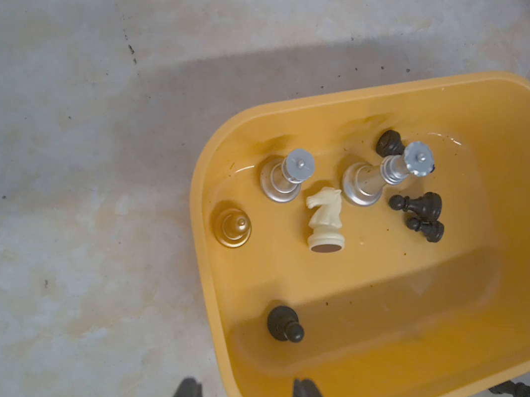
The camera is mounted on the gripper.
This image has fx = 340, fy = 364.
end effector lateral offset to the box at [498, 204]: right: 200 millimetres
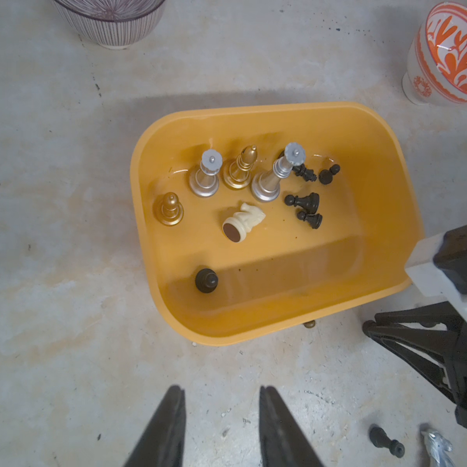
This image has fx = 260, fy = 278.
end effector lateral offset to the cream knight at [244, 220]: right: 30 millimetres
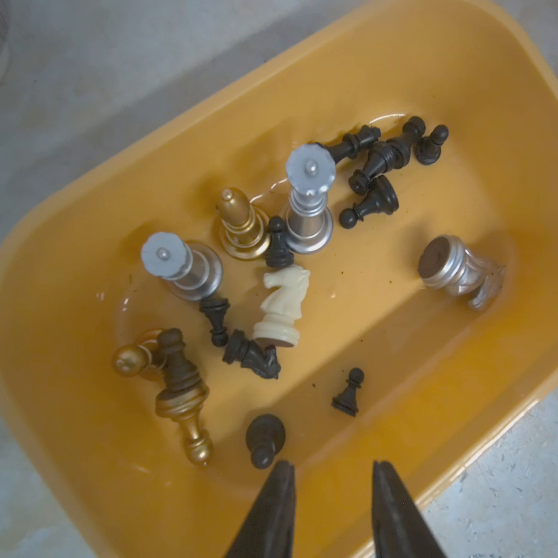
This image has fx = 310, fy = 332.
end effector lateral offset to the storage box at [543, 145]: right: 104 millimetres
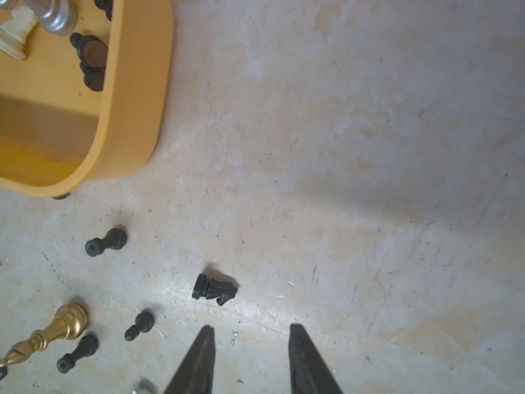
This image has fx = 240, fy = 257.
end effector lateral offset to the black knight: left: 29 millimetres
